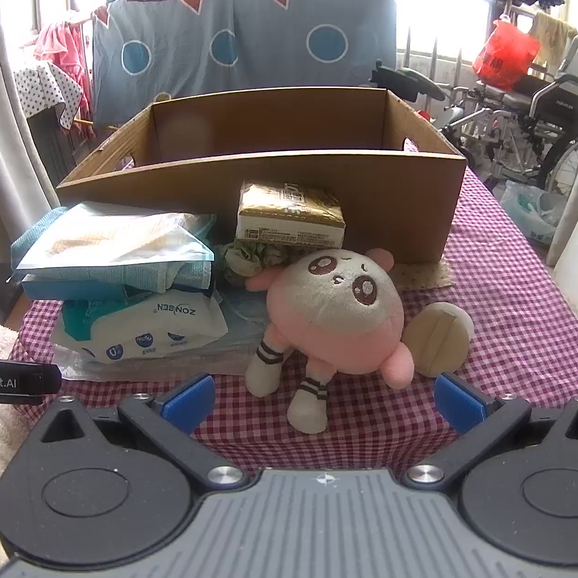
Depth to the crumpled greenish cloth at (251, 255), please. In centimetres, please.
About 24.2 cm.
What would a ruler say the gold-and-white wrapped block is, lengthwise (centimetres)?
About 7.0 cm.
How far off is the gold-and-white wrapped block from whoever took this picture (centimetres)?
About 21.9 cm.
depth check: the long open brown cardboard box vs the red-and-white checked cloth at (504, 274), which is farther
The red-and-white checked cloth.
